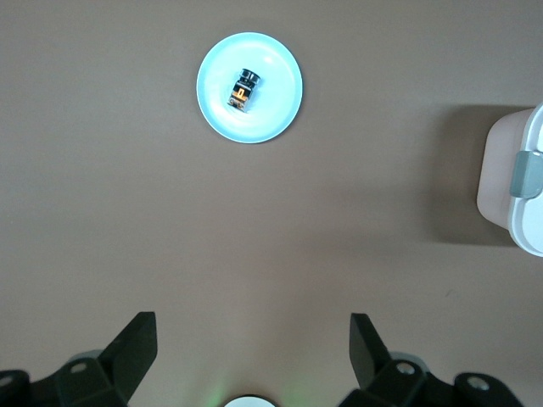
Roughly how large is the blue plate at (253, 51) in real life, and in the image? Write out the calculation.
Actual size ≈ 18.6 cm
Edges: (211, 49), (287, 125)
Apparent size = √((287 − 211)² + (125 − 49)²) = 107 px
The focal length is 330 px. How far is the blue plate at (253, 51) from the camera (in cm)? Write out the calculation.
Depth = focal length × actual size / apparent size = 330 × 18.6 / 107 = 57.4 cm
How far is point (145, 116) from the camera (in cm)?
60.6
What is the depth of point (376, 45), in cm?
57.1
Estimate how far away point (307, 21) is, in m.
0.567
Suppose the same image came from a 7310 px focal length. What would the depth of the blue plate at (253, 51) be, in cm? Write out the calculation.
Depth = focal length × actual size / apparent size = 7310 × 18.6 / 107 = 1270.7 cm
